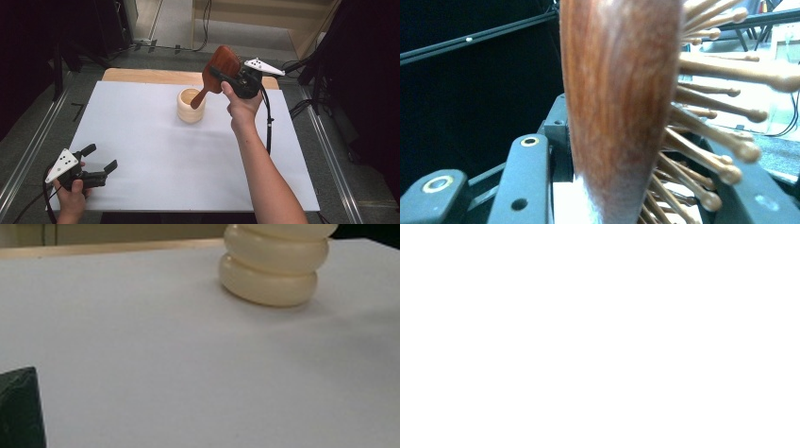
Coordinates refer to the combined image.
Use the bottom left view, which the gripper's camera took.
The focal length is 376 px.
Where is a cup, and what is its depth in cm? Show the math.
Pixel: (280, 245)
Endpoints: (224, 236), (326, 253)
Size in the image = √((326 - 224)² + (253 - 236)²) = 103 px
Actual size ≈ 9.7 cm
Distance from the camera = focal length × actual size / size in the image = 376 × 9.7 / 103 = 35.4 cm
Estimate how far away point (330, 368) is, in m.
0.289
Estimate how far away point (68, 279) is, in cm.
36.8
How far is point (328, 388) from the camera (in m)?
0.266
